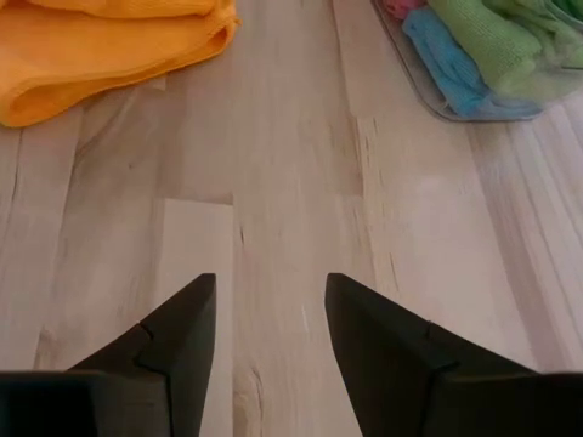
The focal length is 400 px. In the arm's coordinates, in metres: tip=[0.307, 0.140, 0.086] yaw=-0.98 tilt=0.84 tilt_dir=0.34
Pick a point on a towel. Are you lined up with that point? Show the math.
Towel: pixel (474, 102)
Going straight down, the gripper lands at: (205, 344)
Error right in the picture ≈ 0.206 m
Error up in the picture ≈ 0.193 m
Picture right, in the arm's axes = (cos(yaw), sin(yaw)) = (cos(-0.98), sin(-0.98)) = (0.557, -0.830)
Picture up, in the arm's axes = (-sin(yaw), cos(yaw)) = (0.830, 0.557)
Move = error right × picture right + error up × picture up = 0.206 × (0.557, -0.830) + 0.193 × (0.830, 0.557) = (0.275, -0.063) m
Target = tip + move = (0.307, 0.140) + (0.275, -0.063) = (0.582, 0.077) m
Length of the move = √(0.275² + (-0.063)²) = 0.282 m
Lined up (within 0.02 m)? 0.282 ≥ 0.02, so no
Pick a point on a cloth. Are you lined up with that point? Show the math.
Cloth: pixel (28, 55)
Going straight down, the gripper lands at: (205, 344)
Error right in the picture ≈ -0.111 m
Error up in the picture ≈ 0.145 m
Picture right, in the arm's axes = (cos(yaw), sin(yaw)) = (cos(-0.98), sin(-0.98)) = (0.557, -0.830)
Picture up, in the arm's axes = (-sin(yaw), cos(yaw)) = (0.830, 0.557)
Move = error right × picture right + error up × picture up = -0.111 × (0.557, -0.830) + 0.145 × (0.830, 0.557) = (0.059, 0.173) m
Target = tip + move = (0.307, 0.140) + (0.059, 0.173) = (0.366, 0.313) m
Length of the move = √(0.059² + 0.173²) = 0.183 m
Lined up (within 0.02 m)? 0.183 ≥ 0.02, so no
